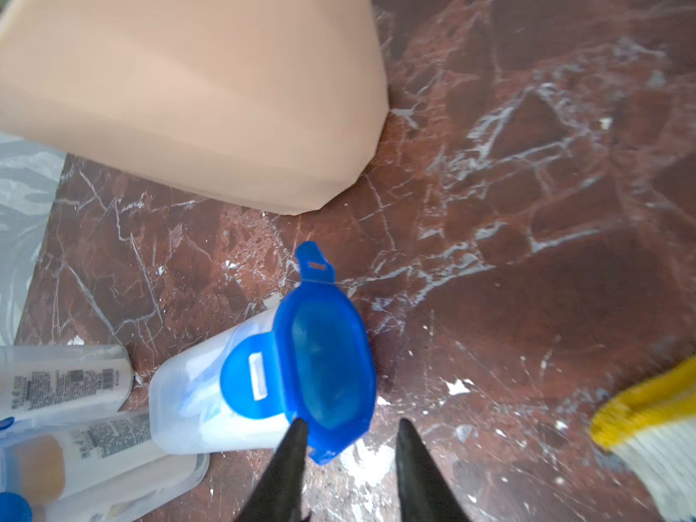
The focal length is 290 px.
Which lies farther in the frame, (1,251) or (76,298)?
(1,251)

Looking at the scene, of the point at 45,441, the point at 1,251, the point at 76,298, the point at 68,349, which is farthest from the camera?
the point at 1,251

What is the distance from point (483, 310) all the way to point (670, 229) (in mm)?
96

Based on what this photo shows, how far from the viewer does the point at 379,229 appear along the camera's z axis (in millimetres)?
222

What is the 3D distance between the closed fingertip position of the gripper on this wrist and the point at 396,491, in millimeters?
126

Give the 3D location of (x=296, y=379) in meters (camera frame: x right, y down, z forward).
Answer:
(-0.025, 0.052, 0.138)

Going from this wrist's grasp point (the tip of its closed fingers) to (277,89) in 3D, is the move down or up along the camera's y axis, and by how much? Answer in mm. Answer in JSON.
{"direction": "up", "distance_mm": 123}

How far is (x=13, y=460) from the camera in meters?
0.158

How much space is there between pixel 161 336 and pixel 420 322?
0.923ft

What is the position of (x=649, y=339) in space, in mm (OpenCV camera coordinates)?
(149, 36, 144)

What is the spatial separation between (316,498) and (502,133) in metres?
0.266

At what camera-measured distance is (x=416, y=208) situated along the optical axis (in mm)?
211

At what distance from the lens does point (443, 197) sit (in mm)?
204

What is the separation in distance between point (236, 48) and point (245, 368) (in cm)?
12.2

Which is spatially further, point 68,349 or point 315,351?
point 68,349

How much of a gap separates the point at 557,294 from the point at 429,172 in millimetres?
108

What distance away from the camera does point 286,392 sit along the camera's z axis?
0.438ft

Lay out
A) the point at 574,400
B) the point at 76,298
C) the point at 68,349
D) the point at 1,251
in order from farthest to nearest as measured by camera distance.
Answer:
the point at 1,251 → the point at 76,298 → the point at 68,349 → the point at 574,400

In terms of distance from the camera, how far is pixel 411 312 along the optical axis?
0.655 ft

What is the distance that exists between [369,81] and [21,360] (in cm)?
36.3

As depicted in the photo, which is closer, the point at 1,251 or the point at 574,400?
the point at 574,400

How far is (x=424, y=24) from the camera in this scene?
0.772ft

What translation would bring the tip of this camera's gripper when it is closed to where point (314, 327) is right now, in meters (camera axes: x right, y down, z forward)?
(-0.019, -0.018, 0.064)

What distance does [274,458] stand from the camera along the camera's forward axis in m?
0.075

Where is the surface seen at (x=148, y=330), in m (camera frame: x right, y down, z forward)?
(-0.226, 0.073, 0.331)

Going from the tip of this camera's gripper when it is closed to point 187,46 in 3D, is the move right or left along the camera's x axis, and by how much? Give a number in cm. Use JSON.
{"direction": "left", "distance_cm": 5.5}

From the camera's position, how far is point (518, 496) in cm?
15.6
